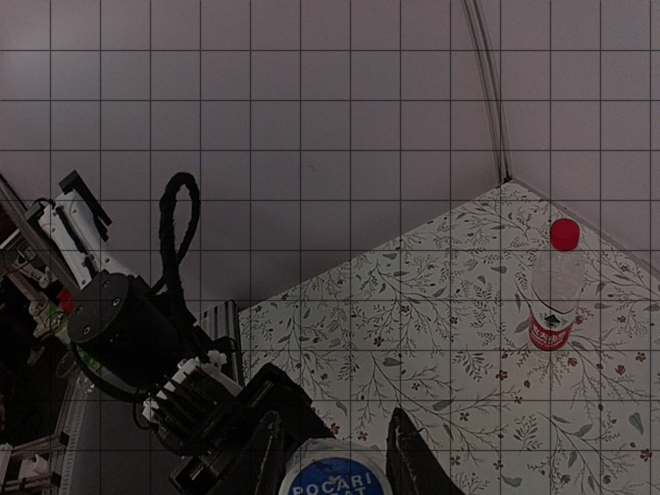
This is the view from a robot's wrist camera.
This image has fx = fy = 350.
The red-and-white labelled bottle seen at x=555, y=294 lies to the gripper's right.
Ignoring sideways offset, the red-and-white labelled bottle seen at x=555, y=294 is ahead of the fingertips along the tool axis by 0.212 m.
